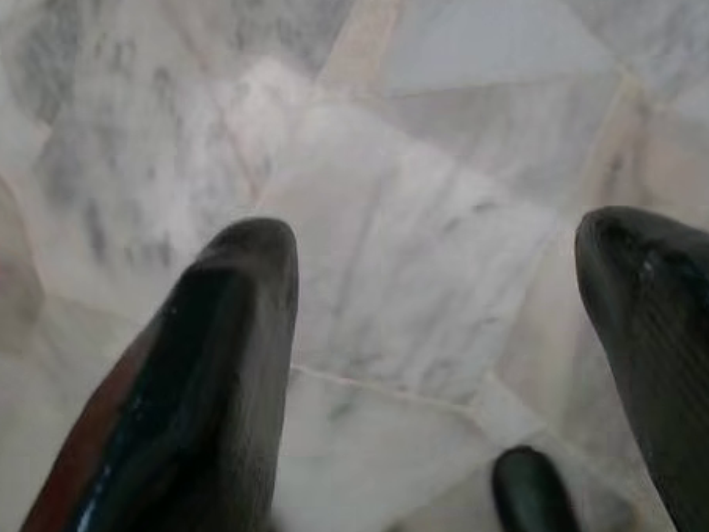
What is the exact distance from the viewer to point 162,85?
0.803 metres

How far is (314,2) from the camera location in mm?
755

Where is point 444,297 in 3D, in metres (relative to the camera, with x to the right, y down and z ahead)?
(0.097, 0.033, 0.681)

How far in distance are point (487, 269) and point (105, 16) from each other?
603 mm

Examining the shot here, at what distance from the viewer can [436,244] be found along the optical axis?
27.08 inches

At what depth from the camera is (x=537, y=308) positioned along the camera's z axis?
65.7cm

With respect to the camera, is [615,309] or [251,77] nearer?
[615,309]

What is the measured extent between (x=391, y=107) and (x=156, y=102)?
30.7cm

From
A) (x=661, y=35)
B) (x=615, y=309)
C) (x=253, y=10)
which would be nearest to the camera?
(x=615, y=309)

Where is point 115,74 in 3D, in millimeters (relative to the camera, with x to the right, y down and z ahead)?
(-311, -250, 825)

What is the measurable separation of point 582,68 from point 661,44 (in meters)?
0.084

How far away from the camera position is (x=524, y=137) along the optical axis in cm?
67.5

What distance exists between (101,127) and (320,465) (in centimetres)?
50.3

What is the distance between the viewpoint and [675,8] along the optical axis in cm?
64.7

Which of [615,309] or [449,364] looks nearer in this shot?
[615,309]

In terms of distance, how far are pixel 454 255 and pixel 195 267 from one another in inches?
24.45

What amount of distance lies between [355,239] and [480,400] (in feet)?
0.718

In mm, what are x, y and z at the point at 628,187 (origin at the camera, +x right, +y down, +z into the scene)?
(286, -82, 645)

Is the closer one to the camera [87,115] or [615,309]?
[615,309]

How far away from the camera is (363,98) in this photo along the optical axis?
725mm

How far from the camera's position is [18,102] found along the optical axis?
0.864 metres

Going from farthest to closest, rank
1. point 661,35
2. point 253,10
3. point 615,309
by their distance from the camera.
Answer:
point 253,10 > point 661,35 > point 615,309

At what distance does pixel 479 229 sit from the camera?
67.8 centimetres
